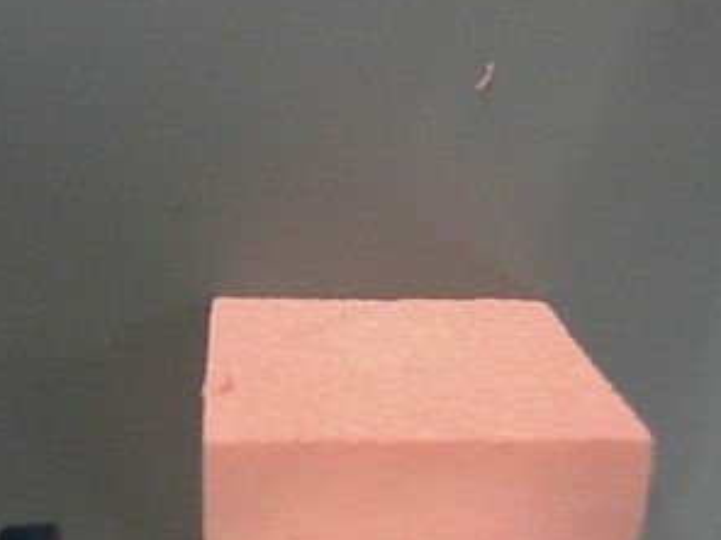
### distance from camera to point (512, 59)? (in inches)
7.6

### Is point (101, 120) nearer the camera than point (415, 412), or is it the reverse?
point (415, 412)

### please estimate depth for point (281, 422)
(in inches)
5.9

### How far away from the viewer does point (325, 521) sit? (in inches)
5.8

### What distance separates point (415, 412) from point (281, 422)? (in inches)
0.7

### Point (261, 6) is how far from the camera? (in inches)
7.4

